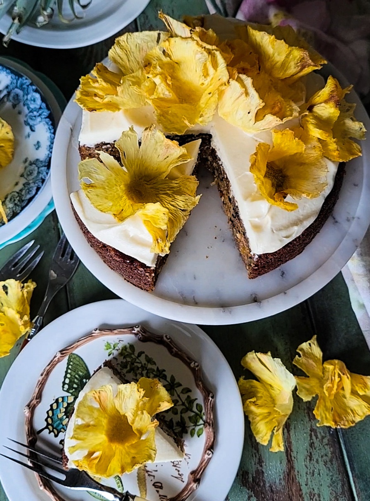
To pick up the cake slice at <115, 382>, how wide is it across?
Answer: 8.8 centimeters
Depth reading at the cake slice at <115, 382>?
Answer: 61.3 centimeters
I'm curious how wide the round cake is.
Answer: 21.4 centimeters
